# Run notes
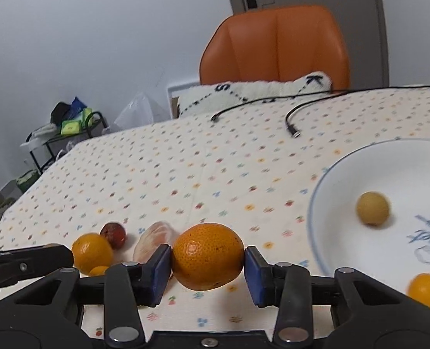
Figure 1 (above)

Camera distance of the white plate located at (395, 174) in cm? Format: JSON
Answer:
{"estimate_cm": 22.1}
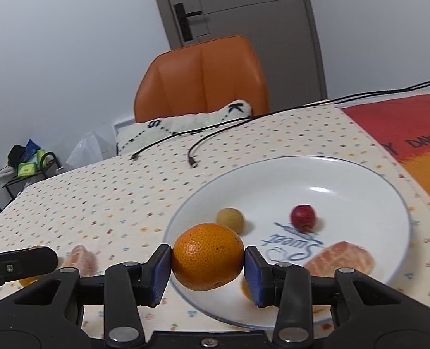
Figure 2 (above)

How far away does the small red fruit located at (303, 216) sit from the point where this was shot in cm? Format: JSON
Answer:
{"estimate_cm": 24.3}
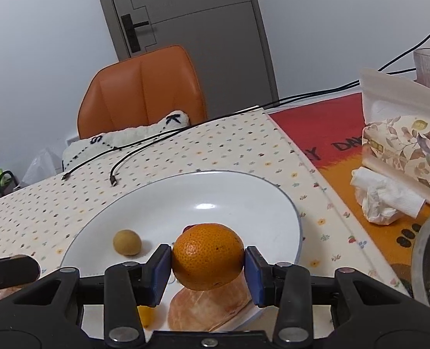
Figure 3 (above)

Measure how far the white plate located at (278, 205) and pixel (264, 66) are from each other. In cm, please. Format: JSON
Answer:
{"estimate_cm": 165.2}
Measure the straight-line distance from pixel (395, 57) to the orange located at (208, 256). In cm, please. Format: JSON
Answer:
{"estimate_cm": 84.7}
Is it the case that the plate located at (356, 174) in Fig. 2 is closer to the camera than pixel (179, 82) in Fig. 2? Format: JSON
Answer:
{"estimate": true}
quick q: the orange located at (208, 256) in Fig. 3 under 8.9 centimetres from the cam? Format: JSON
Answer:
{"estimate": false}
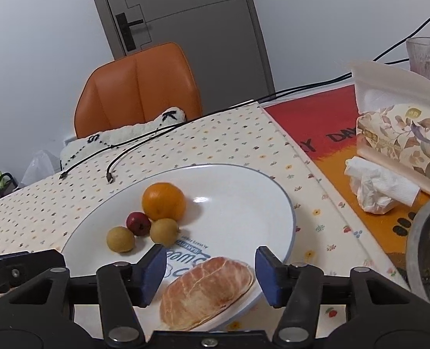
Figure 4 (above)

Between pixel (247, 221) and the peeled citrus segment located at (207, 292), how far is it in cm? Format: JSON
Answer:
{"estimate_cm": 8.1}
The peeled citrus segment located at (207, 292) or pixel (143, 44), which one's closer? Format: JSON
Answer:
{"estimate": "peeled citrus segment located at (207, 292)"}
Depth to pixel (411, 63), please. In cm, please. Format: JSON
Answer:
{"estimate_cm": 26.7}
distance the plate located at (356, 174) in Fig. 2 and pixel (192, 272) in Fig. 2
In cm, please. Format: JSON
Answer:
{"estimate_cm": 20.5}
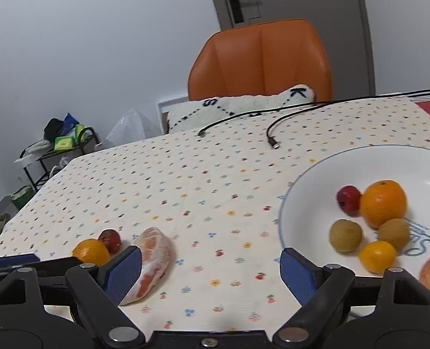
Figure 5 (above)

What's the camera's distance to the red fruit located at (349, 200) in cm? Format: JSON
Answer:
{"estimate_cm": 23.1}
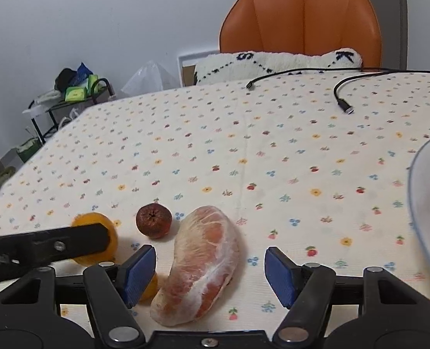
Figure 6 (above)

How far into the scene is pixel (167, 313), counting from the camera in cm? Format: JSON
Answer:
{"estimate_cm": 14.5}
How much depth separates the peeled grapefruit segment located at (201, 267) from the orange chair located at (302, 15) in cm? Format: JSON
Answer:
{"estimate_cm": 56.7}
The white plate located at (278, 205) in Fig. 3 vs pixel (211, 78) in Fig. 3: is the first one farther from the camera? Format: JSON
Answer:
{"estimate": false}
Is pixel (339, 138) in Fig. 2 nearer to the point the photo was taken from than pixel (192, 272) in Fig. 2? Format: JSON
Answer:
{"estimate": false}
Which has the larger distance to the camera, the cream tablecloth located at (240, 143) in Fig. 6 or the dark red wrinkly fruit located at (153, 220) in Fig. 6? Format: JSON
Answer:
{"estimate": "cream tablecloth"}
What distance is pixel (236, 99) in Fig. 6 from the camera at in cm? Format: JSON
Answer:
{"estimate_cm": 38.5}
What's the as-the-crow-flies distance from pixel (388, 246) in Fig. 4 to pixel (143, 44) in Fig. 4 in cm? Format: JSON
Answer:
{"estimate_cm": 164.6}
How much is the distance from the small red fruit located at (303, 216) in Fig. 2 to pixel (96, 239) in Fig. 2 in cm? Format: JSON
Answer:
{"estimate_cm": 24.6}
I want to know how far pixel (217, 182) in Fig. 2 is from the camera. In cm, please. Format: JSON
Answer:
{"estimate_cm": 30.5}
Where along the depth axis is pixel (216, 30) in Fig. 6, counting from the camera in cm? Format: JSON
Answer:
{"estimate_cm": 149.2}
